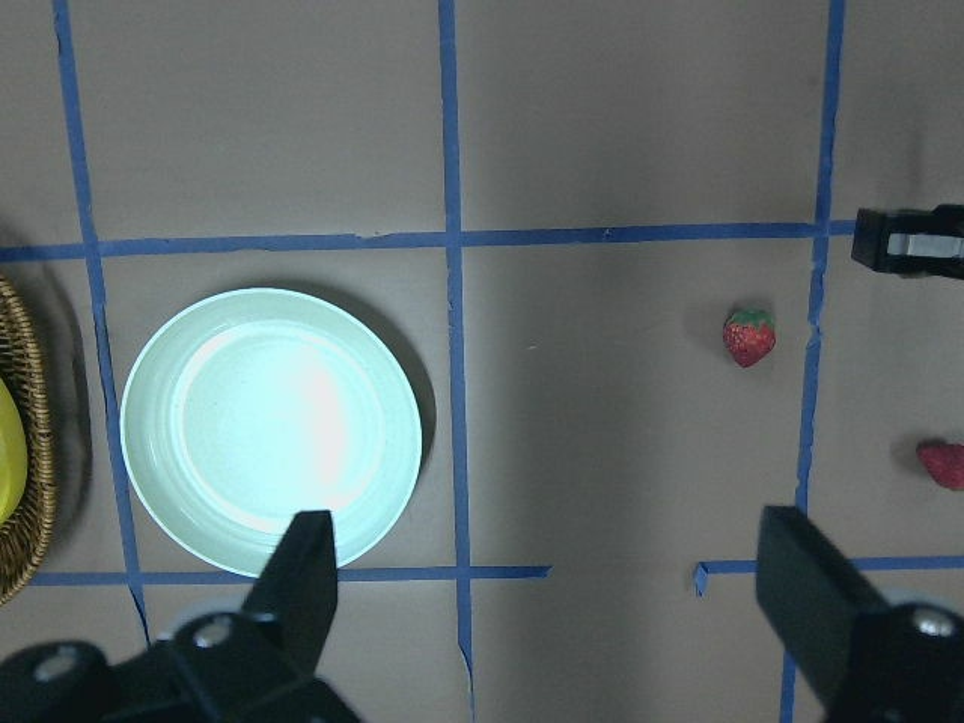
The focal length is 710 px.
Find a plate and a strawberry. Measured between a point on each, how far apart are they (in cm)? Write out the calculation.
Plate: pixel (268, 407), depth ≈ 47.5 cm
Strawberry: pixel (750, 330), depth ≈ 43.9 cm
Gap in the image plane ≈ 31.6 cm
Depth gap = 47.5 - 43.9 = 3.6 cm
Total distance = sqrt(gap in the image plane^2 + depth gap^2) = sqrt(31.6^2 + 3.6^2) = 31.8 cm
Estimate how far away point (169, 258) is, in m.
0.46
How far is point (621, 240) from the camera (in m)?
0.46
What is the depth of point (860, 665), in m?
0.10
